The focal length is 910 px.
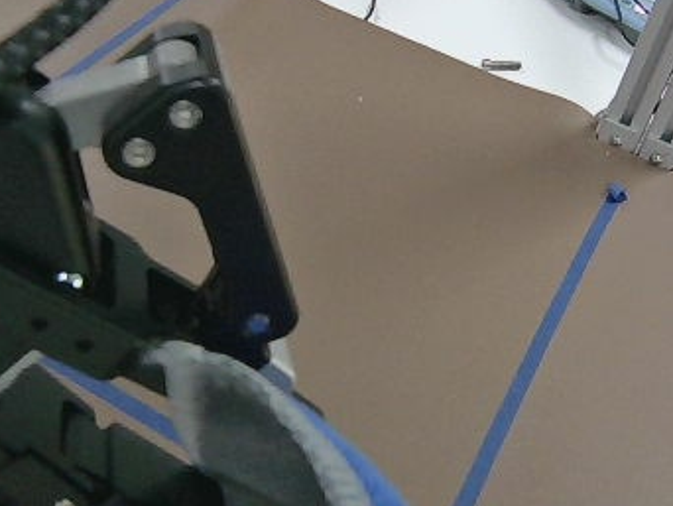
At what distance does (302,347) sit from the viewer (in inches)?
21.79

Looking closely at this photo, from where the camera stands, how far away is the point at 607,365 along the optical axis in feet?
1.854

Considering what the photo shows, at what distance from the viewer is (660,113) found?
65.7cm

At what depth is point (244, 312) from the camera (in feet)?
0.635

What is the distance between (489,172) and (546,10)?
16.56 inches

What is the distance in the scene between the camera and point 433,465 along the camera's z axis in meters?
0.511

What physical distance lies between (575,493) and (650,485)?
0.045 m

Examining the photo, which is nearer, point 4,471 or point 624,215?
point 4,471

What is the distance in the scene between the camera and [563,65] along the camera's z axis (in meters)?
0.941

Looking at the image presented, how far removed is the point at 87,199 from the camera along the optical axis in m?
0.175

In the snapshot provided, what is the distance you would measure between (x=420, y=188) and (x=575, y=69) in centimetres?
37.8

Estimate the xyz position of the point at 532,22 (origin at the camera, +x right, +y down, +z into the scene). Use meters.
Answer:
(0.218, -0.256, 0.990)

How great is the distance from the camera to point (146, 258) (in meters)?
0.196

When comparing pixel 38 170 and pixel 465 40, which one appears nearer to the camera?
pixel 38 170

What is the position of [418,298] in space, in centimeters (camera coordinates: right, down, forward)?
(5.3, 2.9, 58.6)

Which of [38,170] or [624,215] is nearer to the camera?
[38,170]

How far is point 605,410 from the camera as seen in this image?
544mm

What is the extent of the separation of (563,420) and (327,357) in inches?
5.67

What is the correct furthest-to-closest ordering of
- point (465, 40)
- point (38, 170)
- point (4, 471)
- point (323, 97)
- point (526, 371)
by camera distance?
point (465, 40), point (323, 97), point (526, 371), point (4, 471), point (38, 170)

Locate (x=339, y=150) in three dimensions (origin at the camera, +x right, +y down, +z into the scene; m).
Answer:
(0.002, -0.076, 0.668)

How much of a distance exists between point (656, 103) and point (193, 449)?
54.3cm

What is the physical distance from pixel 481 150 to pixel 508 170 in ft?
0.089

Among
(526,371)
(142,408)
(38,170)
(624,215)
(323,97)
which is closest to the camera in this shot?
(38,170)
